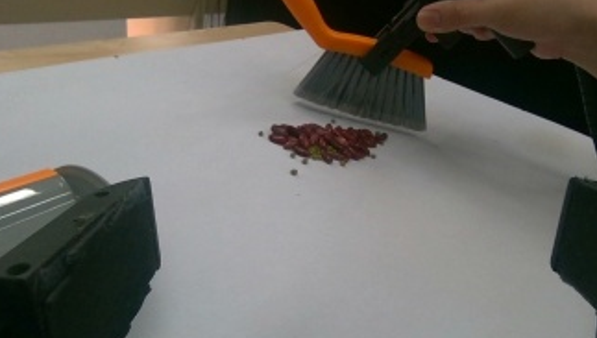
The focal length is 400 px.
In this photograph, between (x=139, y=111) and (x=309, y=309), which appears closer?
(x=309, y=309)

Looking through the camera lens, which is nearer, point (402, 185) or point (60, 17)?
point (402, 185)

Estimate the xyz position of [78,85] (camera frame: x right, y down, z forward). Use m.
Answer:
(-0.204, -0.077, 0.381)

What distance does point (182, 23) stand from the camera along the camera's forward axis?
183.8 centimetres

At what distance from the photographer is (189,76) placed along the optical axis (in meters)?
0.451

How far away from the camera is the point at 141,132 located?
13.22 inches

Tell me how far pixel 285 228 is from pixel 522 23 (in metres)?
0.249

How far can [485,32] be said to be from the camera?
36.8cm

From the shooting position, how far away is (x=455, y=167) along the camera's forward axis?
1.282 ft

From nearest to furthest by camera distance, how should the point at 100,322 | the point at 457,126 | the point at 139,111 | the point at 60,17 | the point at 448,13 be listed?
1. the point at 100,322
2. the point at 448,13
3. the point at 139,111
4. the point at 457,126
5. the point at 60,17

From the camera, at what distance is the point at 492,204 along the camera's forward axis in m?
0.346

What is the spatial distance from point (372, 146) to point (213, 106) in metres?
0.161

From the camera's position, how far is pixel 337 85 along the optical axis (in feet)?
1.382

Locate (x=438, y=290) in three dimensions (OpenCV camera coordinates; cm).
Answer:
(8.9, 7.7, 24.6)

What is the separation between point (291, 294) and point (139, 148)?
0.567ft

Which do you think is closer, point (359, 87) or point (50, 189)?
point (50, 189)

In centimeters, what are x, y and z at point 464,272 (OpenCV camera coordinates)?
(11.3, 7.0, 26.5)

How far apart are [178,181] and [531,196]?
12.47 inches

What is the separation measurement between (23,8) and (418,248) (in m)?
1.583

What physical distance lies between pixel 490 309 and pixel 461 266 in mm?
36

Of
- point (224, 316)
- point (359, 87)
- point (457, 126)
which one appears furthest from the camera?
point (457, 126)

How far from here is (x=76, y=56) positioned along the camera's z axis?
18.57 inches

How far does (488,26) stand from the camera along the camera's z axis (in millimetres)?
327
